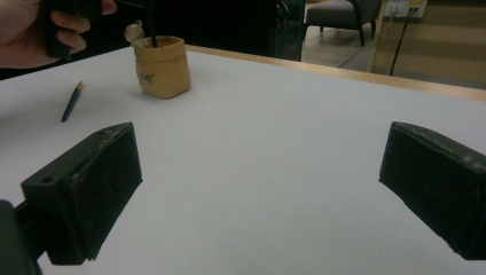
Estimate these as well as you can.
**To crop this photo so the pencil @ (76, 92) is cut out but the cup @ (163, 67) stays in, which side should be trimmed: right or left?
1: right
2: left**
2

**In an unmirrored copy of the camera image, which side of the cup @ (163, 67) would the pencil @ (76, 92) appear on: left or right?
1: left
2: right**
1

